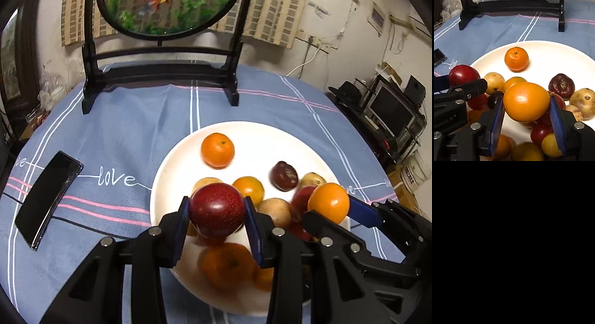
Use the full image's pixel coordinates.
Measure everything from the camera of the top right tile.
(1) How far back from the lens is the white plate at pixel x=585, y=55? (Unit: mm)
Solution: Estimated at 229 mm.
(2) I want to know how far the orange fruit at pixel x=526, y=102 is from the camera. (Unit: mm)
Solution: It's about 99 mm away.
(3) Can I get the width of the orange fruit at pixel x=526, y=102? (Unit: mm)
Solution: My estimate is 37 mm.
